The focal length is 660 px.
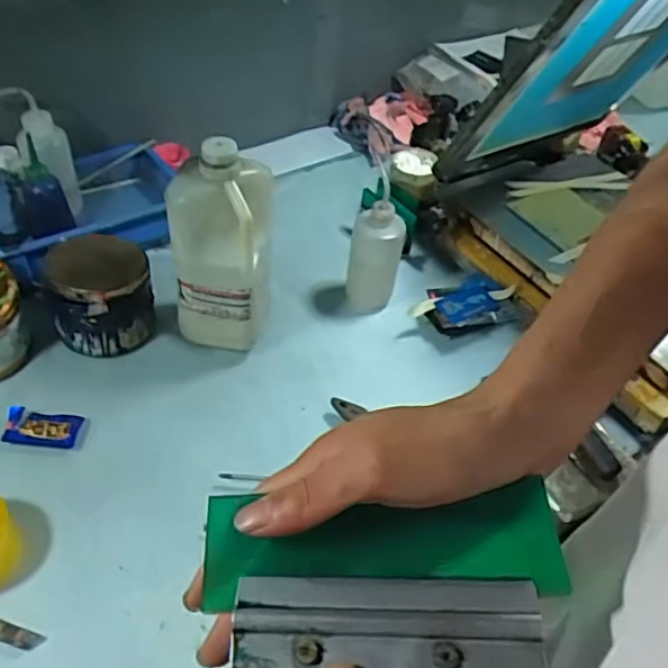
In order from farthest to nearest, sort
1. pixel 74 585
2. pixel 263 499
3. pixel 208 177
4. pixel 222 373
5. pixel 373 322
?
pixel 373 322 → pixel 222 373 → pixel 208 177 → pixel 74 585 → pixel 263 499

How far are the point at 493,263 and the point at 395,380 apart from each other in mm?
266

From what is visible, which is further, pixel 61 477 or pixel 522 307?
pixel 522 307

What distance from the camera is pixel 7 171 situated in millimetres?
1010

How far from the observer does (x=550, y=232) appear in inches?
40.36

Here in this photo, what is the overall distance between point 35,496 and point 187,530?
0.184 meters

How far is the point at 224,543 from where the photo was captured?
294 millimetres

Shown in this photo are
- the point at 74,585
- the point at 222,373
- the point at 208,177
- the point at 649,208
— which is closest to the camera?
the point at 649,208

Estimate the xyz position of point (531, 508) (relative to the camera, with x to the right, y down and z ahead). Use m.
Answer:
(0.086, 0.077, 0.287)

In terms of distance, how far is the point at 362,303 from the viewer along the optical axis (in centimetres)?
100.3

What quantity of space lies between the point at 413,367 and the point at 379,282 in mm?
140

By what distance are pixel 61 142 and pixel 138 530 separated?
621 millimetres

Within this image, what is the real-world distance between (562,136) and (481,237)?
316 mm

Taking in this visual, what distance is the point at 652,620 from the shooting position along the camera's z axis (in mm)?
239

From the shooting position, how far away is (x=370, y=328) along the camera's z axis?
985 millimetres

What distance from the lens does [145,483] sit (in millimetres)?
789

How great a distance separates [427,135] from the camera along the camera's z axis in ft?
3.676

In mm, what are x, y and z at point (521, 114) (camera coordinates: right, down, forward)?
(272, -320, 953)

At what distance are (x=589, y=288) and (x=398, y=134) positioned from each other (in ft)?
3.605

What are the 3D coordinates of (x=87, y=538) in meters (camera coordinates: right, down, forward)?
(-0.275, 0.228, 0.731)

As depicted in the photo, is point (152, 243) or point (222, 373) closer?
point (222, 373)

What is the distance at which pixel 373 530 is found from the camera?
295 mm

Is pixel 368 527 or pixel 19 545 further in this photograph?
pixel 19 545
